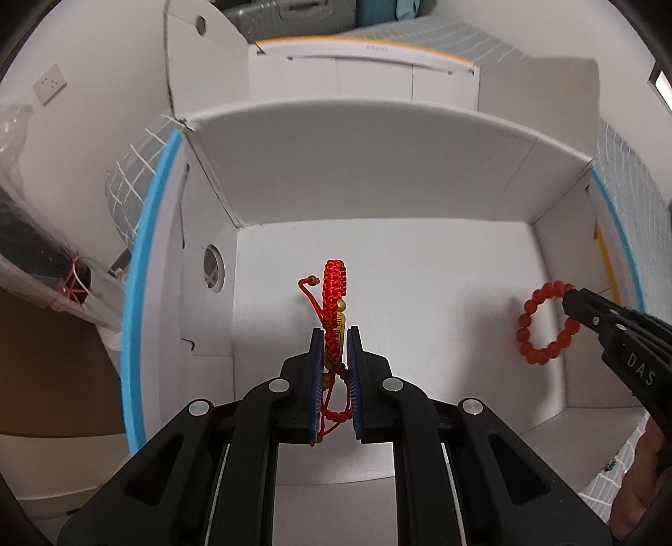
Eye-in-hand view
From the camera's point of view, how much farther is the spot at pixel [318, 60] than the spot at pixel [183, 276] in inches?
By about 5.3 inches.

Between the spot at pixel [183, 276] and the spot at pixel [477, 171], what's the distance in inches?
Best guess: 8.4 inches.

how far past the spot at pixel [173, 254] is the spot at pixel [477, 171], depth-wise
Measure in inches.
Roughly 2.3 inches.

Range to the spot at pixel [500, 359] in inches?
Maybe 7.4 inches.

Would you say the spot at pixel [318, 186] lies more than 5 inches from where the camera is? (Y/N)
Y

i need the depth for the spot at pixel [436, 385]
Measure in inches.
Its depth is about 7.1 inches.

